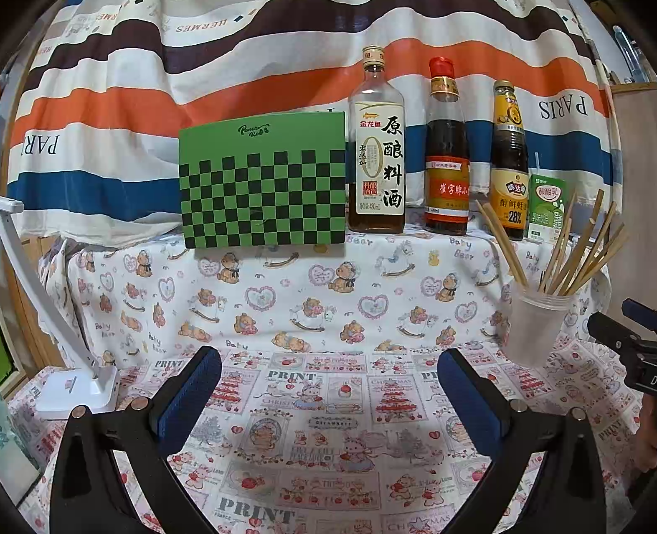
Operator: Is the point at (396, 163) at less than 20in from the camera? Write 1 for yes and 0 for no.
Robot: 1
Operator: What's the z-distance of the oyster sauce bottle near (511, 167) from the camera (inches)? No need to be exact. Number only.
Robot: 11
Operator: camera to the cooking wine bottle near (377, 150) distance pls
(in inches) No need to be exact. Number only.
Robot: 11
